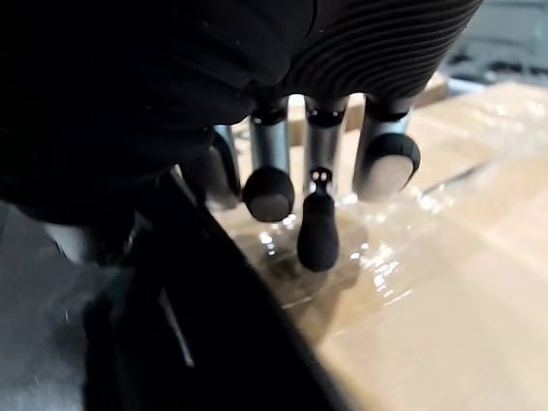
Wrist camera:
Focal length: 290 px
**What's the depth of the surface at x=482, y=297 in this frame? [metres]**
The range from the camera to the surface at x=482, y=297 is 0.122m.

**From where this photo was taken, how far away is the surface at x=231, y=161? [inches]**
The surface at x=231, y=161 sits 4.3in from the camera.

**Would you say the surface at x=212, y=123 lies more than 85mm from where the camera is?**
No.

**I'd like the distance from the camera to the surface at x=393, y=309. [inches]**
The distance between the lens and the surface at x=393, y=309 is 4.8in.

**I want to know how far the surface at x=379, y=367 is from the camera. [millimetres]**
From where the picture was taken, the surface at x=379, y=367 is about 108mm away.

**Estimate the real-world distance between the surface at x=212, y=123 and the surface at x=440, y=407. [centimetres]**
The estimated distance from the surface at x=440, y=407 to the surface at x=212, y=123 is 11.4cm.

